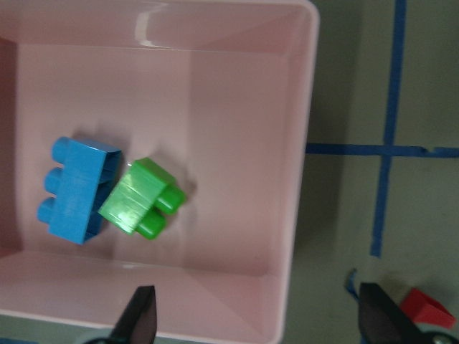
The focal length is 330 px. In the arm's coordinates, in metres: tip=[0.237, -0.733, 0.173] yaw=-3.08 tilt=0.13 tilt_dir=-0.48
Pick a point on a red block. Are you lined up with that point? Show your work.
Red block: pixel (419, 307)
Where the gripper would land: (262, 222)
Gap right in the image ≈ 0.141 m
Gap up in the image ≈ -0.076 m
Image right, in the arm's axes = (cos(yaw), sin(yaw)) = (cos(-3.08), sin(-3.08)) = (-0.998, -0.062)
Image up, in the arm's axes = (-sin(yaw), cos(yaw)) = (0.062, -0.998)
Move = gap right × image right + gap up × image up = 0.141 × (-0.998, -0.062) + (-0.076) × (0.062, -0.998) = (-0.145, 0.067) m
New position = tip + move = (0.237, -0.733) + (-0.145, 0.067) = (0.092, -0.666) m
Length of the move = √((-0.145)² + 0.067²) = 0.160 m
Lined up (within 0.02 m)? 0.160 ≥ 0.02, so no
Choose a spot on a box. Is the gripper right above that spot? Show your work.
Box: pixel (196, 86)
Where the gripper would land: (262, 222)
Gap right in the image ≈ -0.060 m
Gap up in the image ≈ 0.135 m
Image right, in the arm's axes = (cos(yaw), sin(yaw)) = (cos(-3.08), sin(-3.08)) = (-0.998, -0.062)
Image up, in the arm's axes = (-sin(yaw), cos(yaw)) = (0.062, -0.998)
Move = gap right × image right + gap up × image up = -0.060 × (-0.998, -0.062) + 0.135 × (0.062, -0.998) = (0.068, -0.131) m
New position = tip + move = (0.237, -0.733) + (0.068, -0.131) = (0.305, -0.864) m
Length of the move = √(0.068² + (-0.131)²) = 0.148 m
Lined up (within 0.02 m)? 0.148 ≥ 0.02, so no
